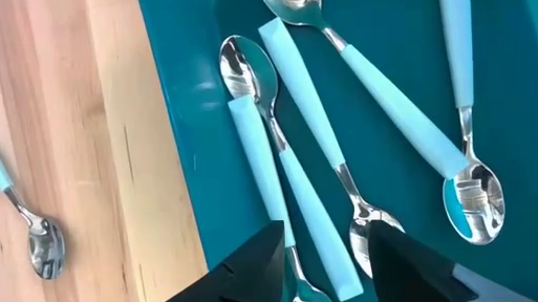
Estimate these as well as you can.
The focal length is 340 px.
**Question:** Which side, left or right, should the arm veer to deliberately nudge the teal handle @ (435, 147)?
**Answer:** Right.

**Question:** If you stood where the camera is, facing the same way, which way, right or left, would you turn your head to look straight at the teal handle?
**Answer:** Right.

